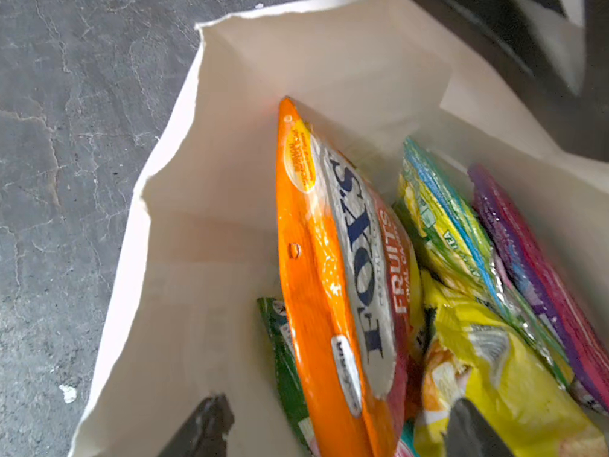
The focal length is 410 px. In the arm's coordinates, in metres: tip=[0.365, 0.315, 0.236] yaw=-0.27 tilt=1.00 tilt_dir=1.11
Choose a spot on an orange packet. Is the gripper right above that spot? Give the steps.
Orange packet: at (345, 247)
Going straight down, the gripper lands at: (338, 416)
Offset right in the image: about 0.002 m
Offset up in the image: about 0.042 m
Image right, in the arm's axes = (cos(yaw), sin(yaw)) = (cos(-0.27), sin(-0.27)) = (0.964, -0.267)
Image up, in the arm's axes = (-sin(yaw), cos(yaw)) = (0.267, 0.964)
Move = offset right * image right + offset up * image up = 0.002 * (0.964, -0.267) + 0.042 * (0.267, 0.964) = (0.013, 0.040) m
Target = tip + move = (0.365, 0.315) + (0.013, 0.040) = (0.378, 0.355) m
Distance to move = sqrt(0.013^2 + 0.040^2) = 0.042 m
Lined up (within 0.02 m)? 0.042 >= 0.02, so no
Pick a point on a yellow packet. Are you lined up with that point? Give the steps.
Yellow packet: at (481, 366)
Going straight down, the gripper lands at: (338, 416)
Offset right in the image: about 0.063 m
Offset up in the image: about 0.016 m
Image right, in the arm's axes = (cos(yaw), sin(yaw)) = (cos(-0.27), sin(-0.27)) = (0.964, -0.267)
Image up, in the arm's axes = (-sin(yaw), cos(yaw)) = (0.267, 0.964)
Move = offset right * image right + offset up * image up = 0.063 * (0.964, -0.267) + 0.016 * (0.267, 0.964) = (0.065, -0.001) m
Target = tip + move = (0.365, 0.315) + (0.065, -0.001) = (0.430, 0.314) m
Distance to move = sqrt(0.065^2 + (-0.001)^2) = 0.065 m
Lined up (within 0.02 m)? 0.065 >= 0.02, so no
